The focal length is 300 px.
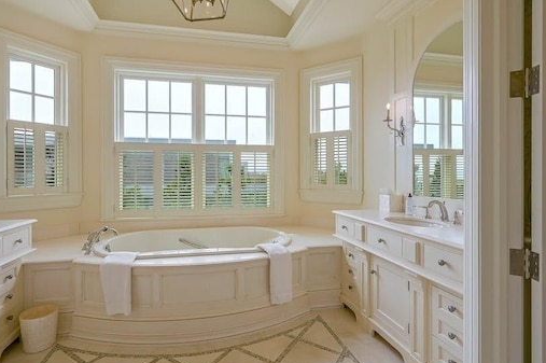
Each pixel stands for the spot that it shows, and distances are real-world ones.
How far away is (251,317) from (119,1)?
349 centimetres

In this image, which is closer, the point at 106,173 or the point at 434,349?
the point at 434,349

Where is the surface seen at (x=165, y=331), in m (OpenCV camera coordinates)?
(-0.78, 1.08, 2.11)

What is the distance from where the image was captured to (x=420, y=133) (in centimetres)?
258

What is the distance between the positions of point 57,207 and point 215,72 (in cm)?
222

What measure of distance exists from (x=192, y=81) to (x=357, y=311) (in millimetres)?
2950

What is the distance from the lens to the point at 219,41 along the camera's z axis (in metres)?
3.53

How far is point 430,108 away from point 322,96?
147cm

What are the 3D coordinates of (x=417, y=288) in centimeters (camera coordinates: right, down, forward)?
(87, 65, 188)

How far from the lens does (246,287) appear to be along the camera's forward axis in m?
2.32

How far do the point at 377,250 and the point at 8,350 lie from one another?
2.70 meters

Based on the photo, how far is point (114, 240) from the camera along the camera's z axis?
277 centimetres

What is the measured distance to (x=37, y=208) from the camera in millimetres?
2770

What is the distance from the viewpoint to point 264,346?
84.8 inches

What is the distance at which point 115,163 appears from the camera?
3219 mm

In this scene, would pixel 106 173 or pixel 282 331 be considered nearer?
pixel 282 331

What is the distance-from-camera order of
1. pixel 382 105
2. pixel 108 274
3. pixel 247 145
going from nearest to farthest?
pixel 108 274
pixel 382 105
pixel 247 145

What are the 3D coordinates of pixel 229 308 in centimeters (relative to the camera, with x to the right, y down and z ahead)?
(-33, 97, 226)

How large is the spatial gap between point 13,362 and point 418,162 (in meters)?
3.29

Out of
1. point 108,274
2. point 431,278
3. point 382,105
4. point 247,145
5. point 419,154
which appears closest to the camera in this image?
point 431,278

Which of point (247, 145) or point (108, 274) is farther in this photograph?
point (247, 145)

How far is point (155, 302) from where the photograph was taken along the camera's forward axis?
2.12 metres

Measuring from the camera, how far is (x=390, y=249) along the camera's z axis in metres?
2.08
